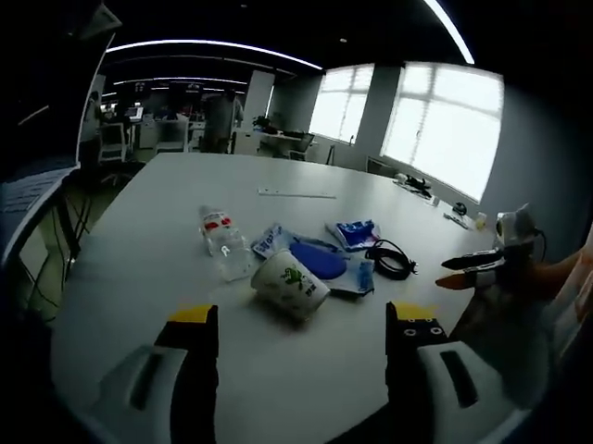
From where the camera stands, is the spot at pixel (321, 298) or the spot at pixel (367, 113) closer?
spot at pixel (321, 298)
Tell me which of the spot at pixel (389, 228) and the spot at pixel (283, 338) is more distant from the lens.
spot at pixel (389, 228)
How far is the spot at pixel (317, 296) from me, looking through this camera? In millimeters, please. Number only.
212
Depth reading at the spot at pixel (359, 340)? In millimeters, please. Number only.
213
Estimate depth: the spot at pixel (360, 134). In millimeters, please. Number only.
3246
